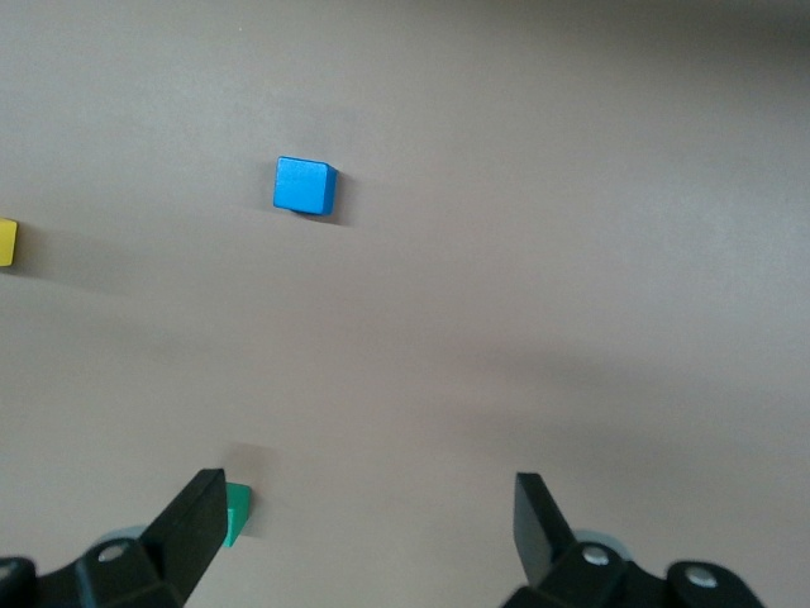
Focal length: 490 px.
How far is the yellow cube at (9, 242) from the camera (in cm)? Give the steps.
Physical size ≈ 5.1 cm
Opposite edges: (9, 219), (9, 266)
Apparent size = 266 − 219 = 47 px
Distance from the camera = focal length × physical size ÷ apparent size = 490 × 5.1 ÷ 47 = 53.2 cm
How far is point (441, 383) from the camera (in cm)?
55.2
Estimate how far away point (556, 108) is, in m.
0.499
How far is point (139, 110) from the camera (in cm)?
51.3
